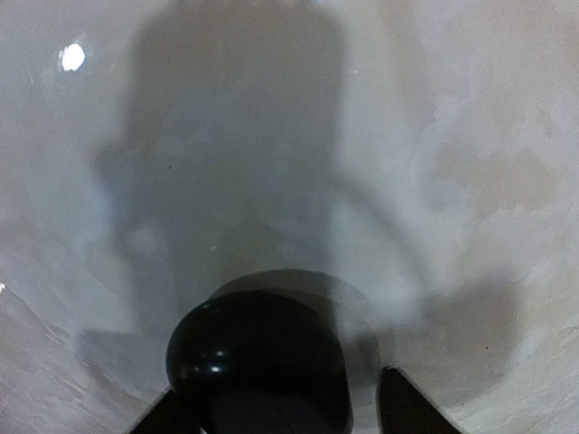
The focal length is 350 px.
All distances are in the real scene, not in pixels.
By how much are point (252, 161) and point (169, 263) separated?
1.20 inches

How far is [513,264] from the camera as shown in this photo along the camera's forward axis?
0.264ft

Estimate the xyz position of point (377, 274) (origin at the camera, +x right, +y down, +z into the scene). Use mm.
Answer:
(21, 13, 78)

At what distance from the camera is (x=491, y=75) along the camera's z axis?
2.22 inches

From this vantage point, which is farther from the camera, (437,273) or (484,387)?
(484,387)

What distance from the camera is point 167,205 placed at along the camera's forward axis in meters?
0.066

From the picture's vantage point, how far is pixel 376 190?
67 mm

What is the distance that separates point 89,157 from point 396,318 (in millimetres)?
83

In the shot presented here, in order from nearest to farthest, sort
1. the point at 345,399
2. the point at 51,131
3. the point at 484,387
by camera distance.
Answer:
the point at 51,131 → the point at 345,399 → the point at 484,387

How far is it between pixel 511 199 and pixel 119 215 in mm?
89

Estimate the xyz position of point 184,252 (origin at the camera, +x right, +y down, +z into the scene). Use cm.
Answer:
(-2.3, 0.8, 7.2)

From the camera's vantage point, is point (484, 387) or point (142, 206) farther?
point (484, 387)

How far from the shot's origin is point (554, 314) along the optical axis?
0.095 meters

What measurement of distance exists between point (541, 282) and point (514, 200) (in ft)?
0.120

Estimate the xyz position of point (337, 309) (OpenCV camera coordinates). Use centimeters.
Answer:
(1.2, 2.3, 8.2)

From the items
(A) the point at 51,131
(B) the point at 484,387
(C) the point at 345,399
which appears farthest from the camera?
(B) the point at 484,387

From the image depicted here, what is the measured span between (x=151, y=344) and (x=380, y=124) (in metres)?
0.081

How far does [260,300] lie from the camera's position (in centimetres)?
6.9

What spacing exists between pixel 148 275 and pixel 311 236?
38 millimetres

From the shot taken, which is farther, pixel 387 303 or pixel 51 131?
pixel 387 303

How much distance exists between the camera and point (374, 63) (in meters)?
0.055

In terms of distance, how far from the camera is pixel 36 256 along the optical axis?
71 millimetres

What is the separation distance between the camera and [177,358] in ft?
0.224
